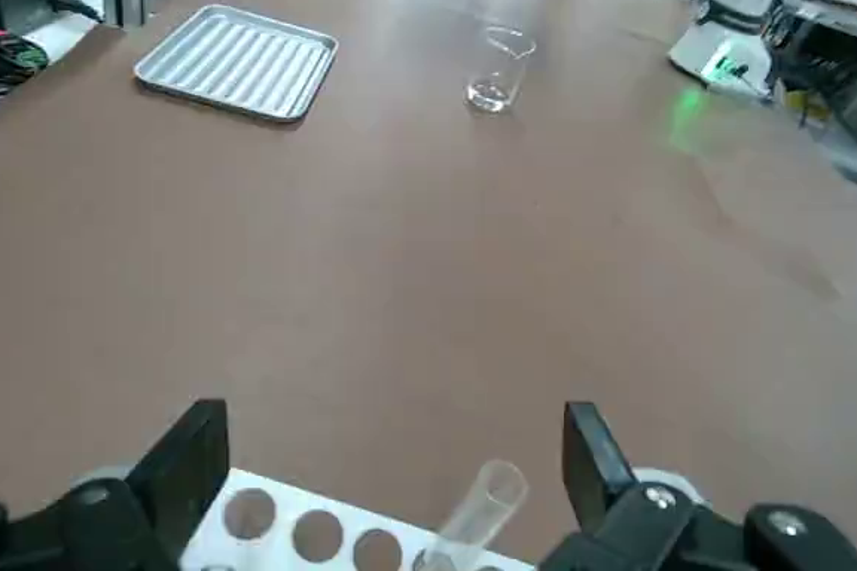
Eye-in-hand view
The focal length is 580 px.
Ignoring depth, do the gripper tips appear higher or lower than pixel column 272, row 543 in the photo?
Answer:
higher
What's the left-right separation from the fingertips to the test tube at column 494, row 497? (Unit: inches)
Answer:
1.3 in to the right
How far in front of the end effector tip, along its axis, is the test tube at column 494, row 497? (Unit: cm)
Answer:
7.1 cm
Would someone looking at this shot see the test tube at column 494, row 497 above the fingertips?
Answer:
no
